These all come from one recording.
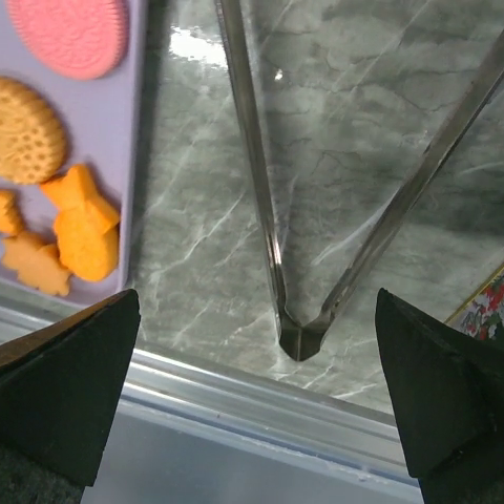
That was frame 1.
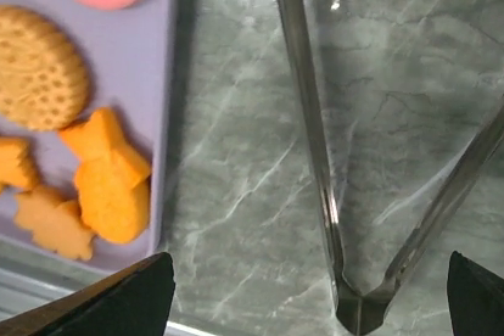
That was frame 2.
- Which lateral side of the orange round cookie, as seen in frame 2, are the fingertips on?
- right
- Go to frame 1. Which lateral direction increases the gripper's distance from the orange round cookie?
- right
